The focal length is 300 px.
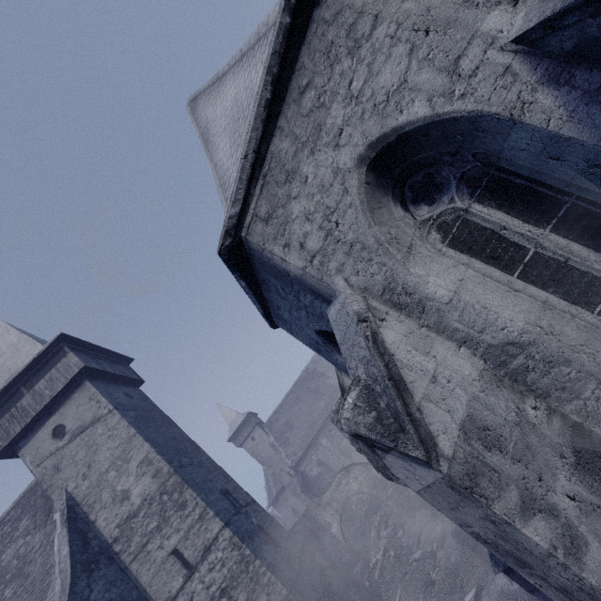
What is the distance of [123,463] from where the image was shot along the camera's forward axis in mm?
9695

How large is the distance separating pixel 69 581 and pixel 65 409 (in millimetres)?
5224

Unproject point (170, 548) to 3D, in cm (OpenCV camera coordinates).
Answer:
(-376, 717, 868)

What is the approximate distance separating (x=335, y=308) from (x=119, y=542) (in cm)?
1066

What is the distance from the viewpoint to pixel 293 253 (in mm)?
3295

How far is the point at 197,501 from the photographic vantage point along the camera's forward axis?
9.05 m

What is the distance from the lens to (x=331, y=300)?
11.2 feet

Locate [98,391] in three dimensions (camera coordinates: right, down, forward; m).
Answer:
(-7.24, 3.24, 10.76)

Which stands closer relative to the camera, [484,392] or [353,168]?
[484,392]

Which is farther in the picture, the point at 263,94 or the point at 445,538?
the point at 445,538

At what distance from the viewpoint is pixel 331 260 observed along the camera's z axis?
3104mm

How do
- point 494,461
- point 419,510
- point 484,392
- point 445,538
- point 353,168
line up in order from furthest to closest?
point 419,510
point 445,538
point 353,168
point 484,392
point 494,461

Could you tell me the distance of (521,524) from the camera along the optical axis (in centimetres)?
190

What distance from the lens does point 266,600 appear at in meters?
8.00

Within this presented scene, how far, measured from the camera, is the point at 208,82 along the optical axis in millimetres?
5723

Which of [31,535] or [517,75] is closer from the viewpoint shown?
[517,75]

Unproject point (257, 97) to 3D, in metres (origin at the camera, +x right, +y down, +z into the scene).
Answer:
(-0.42, -1.99, 2.94)

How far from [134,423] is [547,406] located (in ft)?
38.5

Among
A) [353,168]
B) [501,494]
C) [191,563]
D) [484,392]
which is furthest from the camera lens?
[191,563]

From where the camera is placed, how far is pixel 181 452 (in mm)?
11062

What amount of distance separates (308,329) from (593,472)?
3.39 meters

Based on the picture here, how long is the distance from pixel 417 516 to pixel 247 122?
703 inches

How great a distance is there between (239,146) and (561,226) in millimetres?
3627
